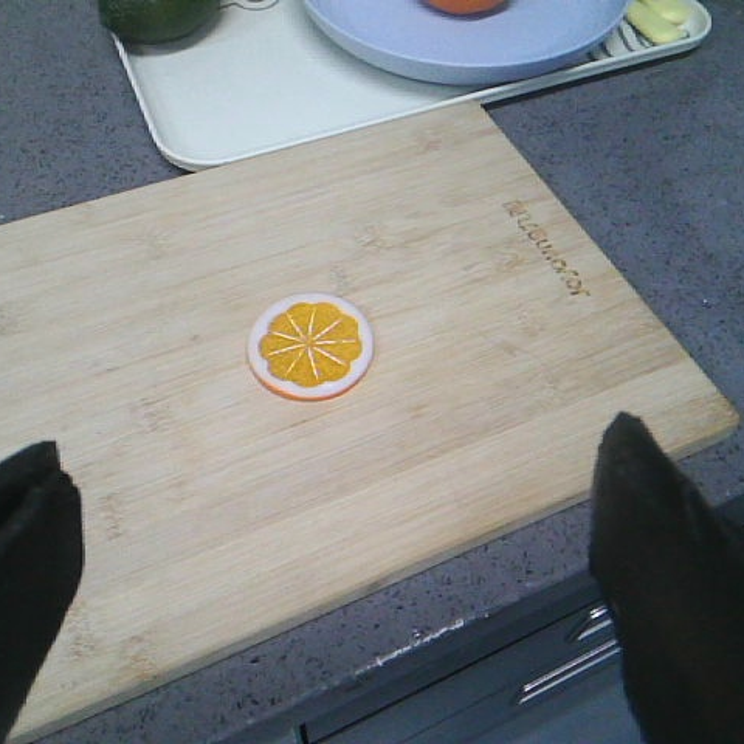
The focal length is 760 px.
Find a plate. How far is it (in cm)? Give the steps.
Location: (405, 37)
Opposite edges: (335, 42), (597, 42)
Span in the image = 597 - 335 = 262 px
True span ~ 16.1 cm
Distance from the camera = focal length * true span / span in the image = 760 * 16.1 / 262 = 46.7 cm
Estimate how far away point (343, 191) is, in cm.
40.4
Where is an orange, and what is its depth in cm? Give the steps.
Location: (312, 340)
Opposite edges: (248, 346), (372, 346)
Span in the image = 372 - 248 = 124 px
True span ~ 5.5 cm
Distance from the camera = focal length * true span / span in the image = 760 * 5.5 / 124 = 33.7 cm
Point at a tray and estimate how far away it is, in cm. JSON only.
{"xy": [259, 84], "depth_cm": 47.7}
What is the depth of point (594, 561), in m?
0.10
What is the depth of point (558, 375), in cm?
33.7
